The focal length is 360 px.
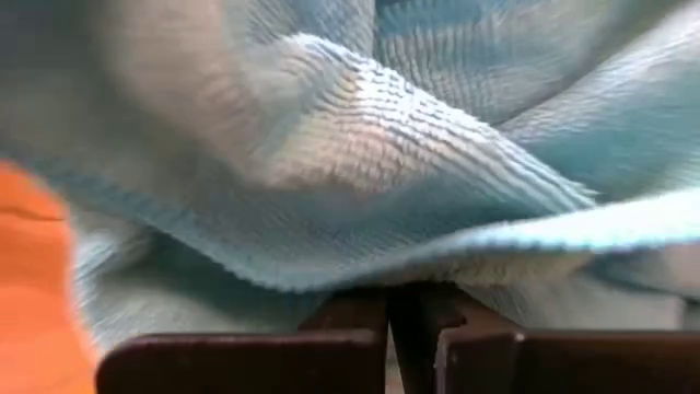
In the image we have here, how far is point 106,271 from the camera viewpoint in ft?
0.299

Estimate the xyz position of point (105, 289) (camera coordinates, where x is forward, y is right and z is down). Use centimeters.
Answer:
(9.0, -6.4, 2.4)

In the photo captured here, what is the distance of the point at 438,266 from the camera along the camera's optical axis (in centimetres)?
7.9

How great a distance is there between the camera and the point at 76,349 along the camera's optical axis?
206mm

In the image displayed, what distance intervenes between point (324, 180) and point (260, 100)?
0.024 meters

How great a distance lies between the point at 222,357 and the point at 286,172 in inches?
2.12

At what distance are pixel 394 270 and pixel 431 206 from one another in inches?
0.67

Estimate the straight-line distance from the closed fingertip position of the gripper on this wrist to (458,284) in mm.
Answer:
28

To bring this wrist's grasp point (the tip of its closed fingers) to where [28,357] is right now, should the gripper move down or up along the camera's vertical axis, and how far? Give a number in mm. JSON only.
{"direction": "down", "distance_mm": 76}

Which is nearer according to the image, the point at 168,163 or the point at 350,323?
the point at 350,323

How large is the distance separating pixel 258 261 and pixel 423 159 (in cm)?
4.9

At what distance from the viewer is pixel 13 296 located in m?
0.200

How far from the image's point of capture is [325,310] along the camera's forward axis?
0.066m

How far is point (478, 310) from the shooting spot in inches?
2.55

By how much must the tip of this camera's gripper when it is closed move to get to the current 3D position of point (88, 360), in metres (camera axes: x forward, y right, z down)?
(0.098, -0.168, 0.077)

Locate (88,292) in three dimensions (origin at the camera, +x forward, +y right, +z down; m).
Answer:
(0.089, -0.068, 0.024)

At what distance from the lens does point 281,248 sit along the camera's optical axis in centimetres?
9.1

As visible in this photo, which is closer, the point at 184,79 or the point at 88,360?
the point at 184,79

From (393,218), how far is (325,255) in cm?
1.9

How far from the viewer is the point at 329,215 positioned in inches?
3.34

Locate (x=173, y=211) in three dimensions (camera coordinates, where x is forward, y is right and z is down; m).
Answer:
(0.092, -0.047, 0.004)

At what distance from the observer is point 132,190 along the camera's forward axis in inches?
3.59

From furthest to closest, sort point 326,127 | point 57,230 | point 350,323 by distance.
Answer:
point 57,230
point 326,127
point 350,323

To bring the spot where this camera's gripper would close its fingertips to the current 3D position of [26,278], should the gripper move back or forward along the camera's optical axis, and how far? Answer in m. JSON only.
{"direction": "forward", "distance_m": 0.088}

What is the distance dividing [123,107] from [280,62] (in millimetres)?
42

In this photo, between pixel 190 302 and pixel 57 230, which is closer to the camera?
pixel 190 302

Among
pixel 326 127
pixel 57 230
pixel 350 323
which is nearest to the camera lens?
pixel 350 323
